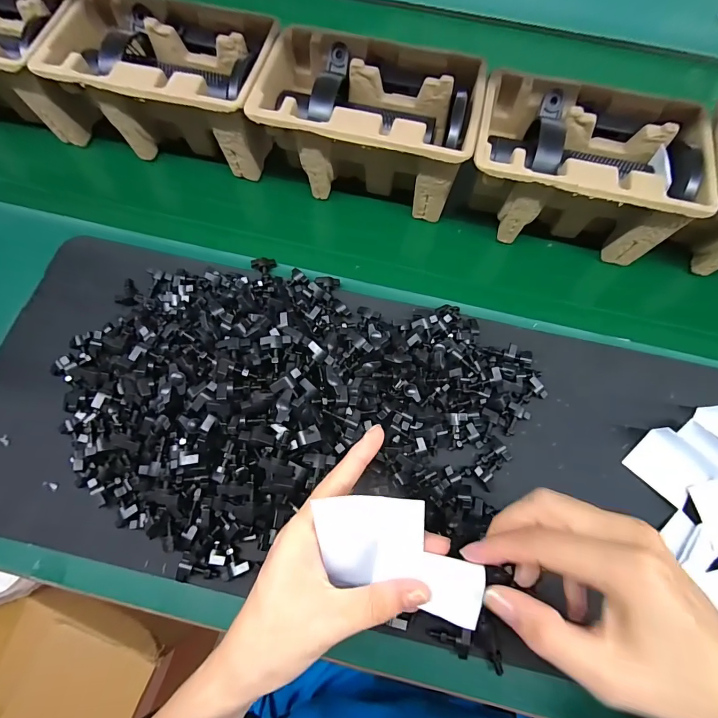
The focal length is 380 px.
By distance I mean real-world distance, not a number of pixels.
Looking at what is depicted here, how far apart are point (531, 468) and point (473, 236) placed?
0.279 m

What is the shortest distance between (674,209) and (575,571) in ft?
1.120

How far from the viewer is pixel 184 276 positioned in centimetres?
40.9

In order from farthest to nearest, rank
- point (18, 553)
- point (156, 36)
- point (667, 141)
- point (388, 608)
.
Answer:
1. point (156, 36)
2. point (667, 141)
3. point (18, 553)
4. point (388, 608)

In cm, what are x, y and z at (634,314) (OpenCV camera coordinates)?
(36.1, -5.7, 48.7)

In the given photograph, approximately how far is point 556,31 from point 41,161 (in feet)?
3.371

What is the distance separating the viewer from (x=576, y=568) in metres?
0.171

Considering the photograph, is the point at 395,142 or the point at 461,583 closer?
the point at 461,583

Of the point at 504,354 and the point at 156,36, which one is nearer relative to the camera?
the point at 504,354

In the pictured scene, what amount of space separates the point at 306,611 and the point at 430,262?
427 millimetres

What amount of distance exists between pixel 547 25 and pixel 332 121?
0.813 m

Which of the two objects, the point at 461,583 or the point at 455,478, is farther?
the point at 455,478

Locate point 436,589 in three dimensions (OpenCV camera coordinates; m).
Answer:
(0.044, 0.128, 0.208)

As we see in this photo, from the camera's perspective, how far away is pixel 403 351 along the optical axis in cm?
33.9

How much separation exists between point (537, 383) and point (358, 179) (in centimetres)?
32.4

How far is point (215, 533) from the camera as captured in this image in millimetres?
320

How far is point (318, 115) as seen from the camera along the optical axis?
39.4 centimetres

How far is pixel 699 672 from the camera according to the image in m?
0.149

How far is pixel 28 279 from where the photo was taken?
421 millimetres

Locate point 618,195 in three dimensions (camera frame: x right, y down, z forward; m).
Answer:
(0.240, -0.150, 0.346)

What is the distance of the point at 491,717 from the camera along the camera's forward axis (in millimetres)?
304

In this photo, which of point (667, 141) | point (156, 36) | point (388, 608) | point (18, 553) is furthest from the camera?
point (156, 36)

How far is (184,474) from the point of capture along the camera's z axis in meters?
0.310
